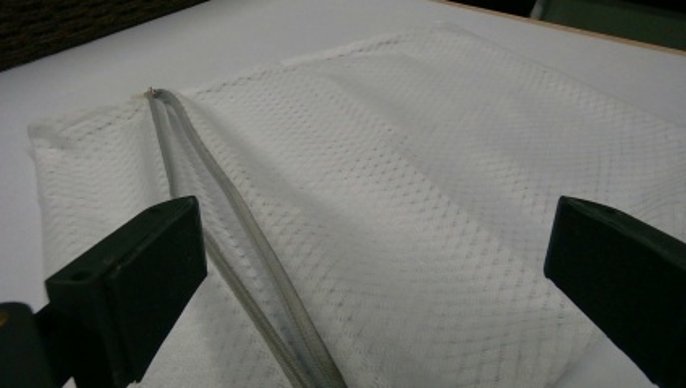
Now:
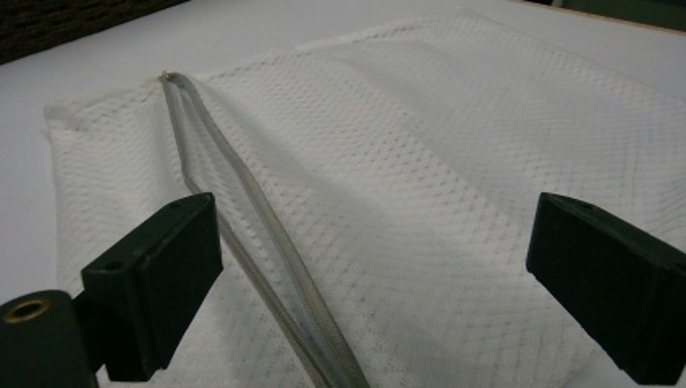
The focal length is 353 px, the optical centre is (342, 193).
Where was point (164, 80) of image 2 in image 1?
[150, 96]
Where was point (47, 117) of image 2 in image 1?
[31, 135]
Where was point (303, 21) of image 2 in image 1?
[289, 35]
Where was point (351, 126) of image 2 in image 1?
[337, 143]
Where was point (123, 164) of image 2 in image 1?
[110, 183]
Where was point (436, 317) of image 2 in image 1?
[419, 334]
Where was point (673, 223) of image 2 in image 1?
hidden
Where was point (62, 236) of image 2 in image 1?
[48, 259]
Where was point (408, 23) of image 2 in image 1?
[392, 37]
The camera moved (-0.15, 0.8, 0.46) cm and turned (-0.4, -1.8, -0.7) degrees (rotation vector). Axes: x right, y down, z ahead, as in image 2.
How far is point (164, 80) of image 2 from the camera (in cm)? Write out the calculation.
Match in image 1: (150, 96)
Lens distortion: small
Corrected for the turn = (150, 96) rotated by (0.4, 1.8, 0.7) degrees = (165, 93)
Parallax in y = 93 - 80 = 13 px
Pixels from centre = 93 - 193 = -100 px
Depth = (focal length × move down - pixels from centre × move ahead) / parallax = (353 × 0.8 - (-100) × 0.46) / 13 = (282.4 - (-46)) / 13 = 328.4 / 13 = 25.3 cm
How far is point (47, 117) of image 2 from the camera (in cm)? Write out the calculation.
Match in image 1: (31, 135)
Lens distortion: small
Corrected for the turn = (31, 135) rotated by (0.4, 1.8, 0.7) degrees = (51, 130)
Parallax in y = 130 - 117 = 13 px
Pixels from centre = 130 - 193 = -63 px
Depth = (focal length × move down - pixels from centre × move ahead) / parallax = (353 × 0.8 - (-63) × 0.46) / 13 = (282.4 - (-28.98)) / 13 = 311.38 / 13 = 24.0 cm
